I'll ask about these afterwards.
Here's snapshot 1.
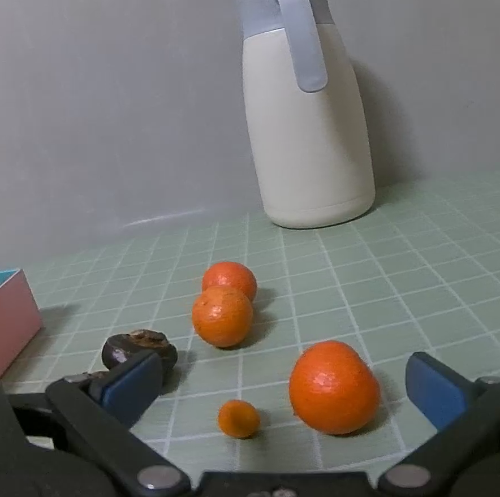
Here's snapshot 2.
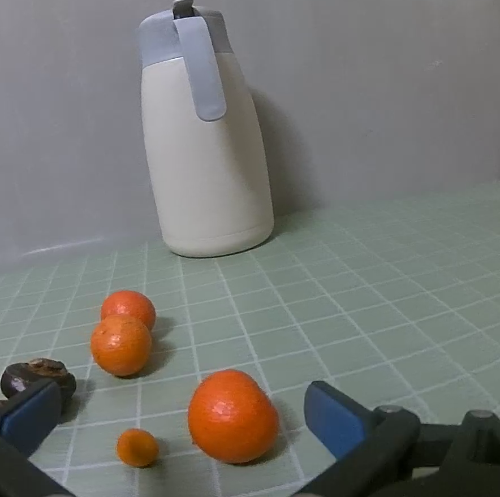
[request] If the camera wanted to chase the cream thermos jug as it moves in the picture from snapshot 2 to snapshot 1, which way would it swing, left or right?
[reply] Right.
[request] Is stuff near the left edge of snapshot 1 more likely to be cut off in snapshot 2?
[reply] Yes.
